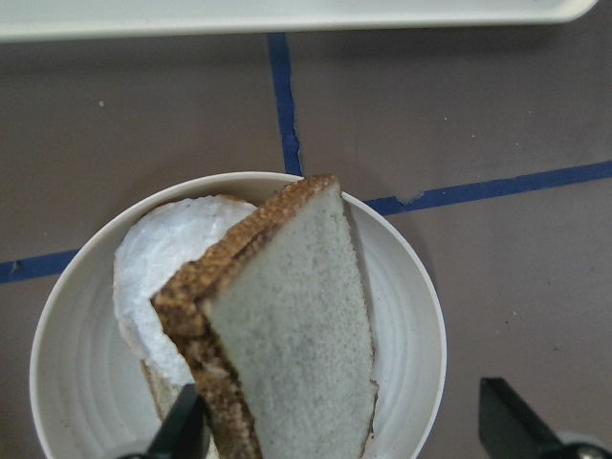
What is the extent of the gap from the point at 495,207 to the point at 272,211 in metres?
0.154

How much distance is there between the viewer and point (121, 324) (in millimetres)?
201

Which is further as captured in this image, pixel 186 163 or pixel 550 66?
pixel 550 66

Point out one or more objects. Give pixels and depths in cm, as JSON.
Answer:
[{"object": "plate", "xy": [407, 306], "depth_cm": 23.7}, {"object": "bread", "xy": [286, 335], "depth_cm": 15.3}]

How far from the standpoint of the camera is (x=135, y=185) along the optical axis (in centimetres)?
21.6

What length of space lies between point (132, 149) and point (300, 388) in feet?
0.449

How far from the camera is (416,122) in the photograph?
0.241 meters

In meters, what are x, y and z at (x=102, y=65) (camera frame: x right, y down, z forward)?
(-0.097, -0.075, 0.205)

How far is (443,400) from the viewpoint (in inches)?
10.68

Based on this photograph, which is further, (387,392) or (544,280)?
(544,280)

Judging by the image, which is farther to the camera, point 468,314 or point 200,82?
point 468,314

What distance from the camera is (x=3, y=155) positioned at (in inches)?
7.96

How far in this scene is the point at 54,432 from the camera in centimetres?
20.2

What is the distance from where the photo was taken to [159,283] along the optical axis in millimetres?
198

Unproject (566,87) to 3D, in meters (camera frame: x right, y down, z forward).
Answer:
(0.149, -0.081, 0.257)

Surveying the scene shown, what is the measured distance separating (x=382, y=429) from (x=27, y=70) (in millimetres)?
258

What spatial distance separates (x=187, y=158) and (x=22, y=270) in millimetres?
95

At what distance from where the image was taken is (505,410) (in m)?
0.125
